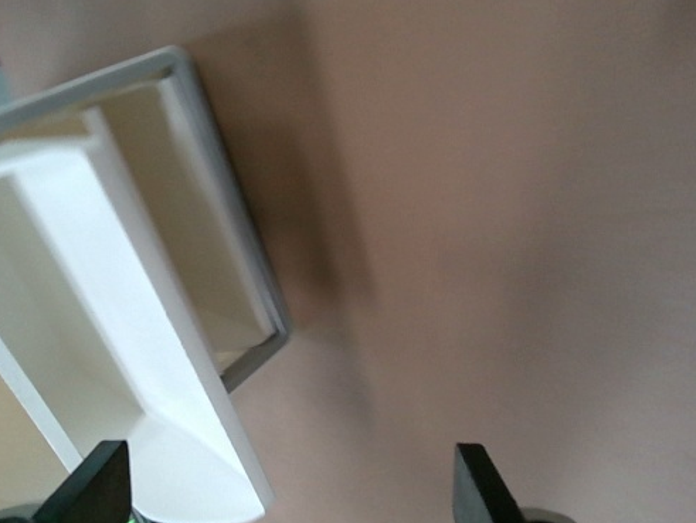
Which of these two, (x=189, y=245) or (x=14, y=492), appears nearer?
(x=14, y=492)

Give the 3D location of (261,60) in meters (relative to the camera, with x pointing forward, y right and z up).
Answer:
(0.374, -0.059, 0.138)

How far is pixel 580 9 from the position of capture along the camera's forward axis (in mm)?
232

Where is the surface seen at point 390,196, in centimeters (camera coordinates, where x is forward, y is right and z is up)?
(35.8, 2.7, 4.2)

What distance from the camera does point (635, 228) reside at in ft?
0.860

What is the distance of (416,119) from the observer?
31.4 cm

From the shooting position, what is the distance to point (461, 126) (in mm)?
297

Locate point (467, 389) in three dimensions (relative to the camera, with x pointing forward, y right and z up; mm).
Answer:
(404, 87, -93)

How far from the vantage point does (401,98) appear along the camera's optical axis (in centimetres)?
31.4

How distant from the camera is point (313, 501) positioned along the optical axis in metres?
0.736

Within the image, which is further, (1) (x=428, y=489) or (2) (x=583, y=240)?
(1) (x=428, y=489)

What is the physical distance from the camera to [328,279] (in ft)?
1.481

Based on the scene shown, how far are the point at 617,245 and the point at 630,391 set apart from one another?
0.303 feet

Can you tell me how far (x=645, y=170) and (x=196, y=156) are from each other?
0.328 metres

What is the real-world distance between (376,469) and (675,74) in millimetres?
462

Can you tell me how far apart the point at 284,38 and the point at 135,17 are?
0.176 m

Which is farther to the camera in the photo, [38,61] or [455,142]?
[38,61]

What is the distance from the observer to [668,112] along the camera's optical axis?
23.0cm

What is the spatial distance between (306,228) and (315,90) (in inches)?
4.65

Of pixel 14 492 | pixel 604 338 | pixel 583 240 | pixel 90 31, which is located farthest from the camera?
pixel 90 31

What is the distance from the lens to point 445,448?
462 mm

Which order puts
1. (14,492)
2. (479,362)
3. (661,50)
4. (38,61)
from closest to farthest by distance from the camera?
(661,50) → (479,362) → (14,492) → (38,61)

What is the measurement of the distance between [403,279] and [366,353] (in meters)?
0.105
